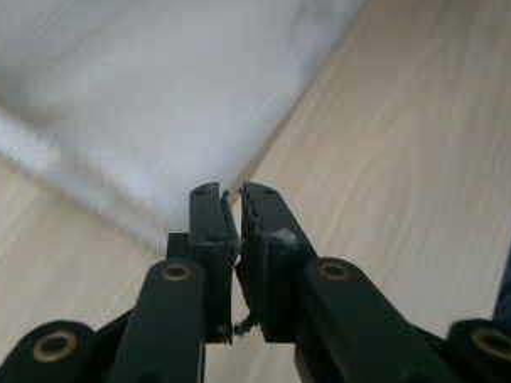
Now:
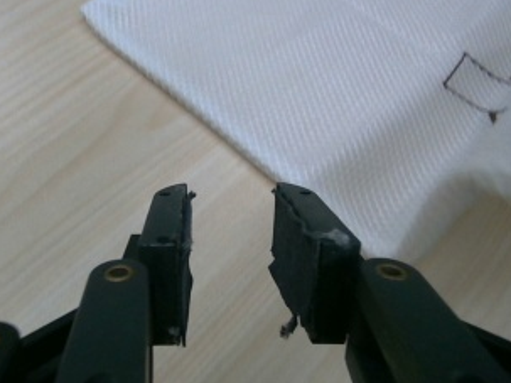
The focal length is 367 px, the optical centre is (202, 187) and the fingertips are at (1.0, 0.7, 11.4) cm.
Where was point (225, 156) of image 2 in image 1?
[21, 188]
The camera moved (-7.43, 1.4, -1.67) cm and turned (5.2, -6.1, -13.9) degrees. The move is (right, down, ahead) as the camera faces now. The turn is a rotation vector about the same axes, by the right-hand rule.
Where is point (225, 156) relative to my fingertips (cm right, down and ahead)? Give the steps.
Match in image 1: (21, 188)
Lens distortion: small
With the camera's turn undone = (21, 188) rotated by (-5.2, 6.1, 13.9) degrees = (68, 183)
Shift in x = 68 - 225 = -157 px
Pixels from centre = 68 - 202 = -134 px
Depth = (focal length * move right - pixels from centre * move ahead) / shift = (367 * (-7.43) - (-134) * (-1.67)) / (-157) = (-2726.81 - 223.78) / (-157) = -2950.59 / (-157) = 18.8 cm
Right of the camera = (x - centre x) * depth / focal length = (225 - 202) * 18.8 / 367 = 1.2 cm
Down from the camera = (y - centre y) * depth / focal length = (156 - 187) * 18.8 / 367 = -1.6 cm
From the fingertips = (right, down, depth) - fingertips = (1.2, -1.6, 18.8) - (1.0, 0.7, 11.4) = (0.2, -2.3, 7.4) cm
Between the fingers? no
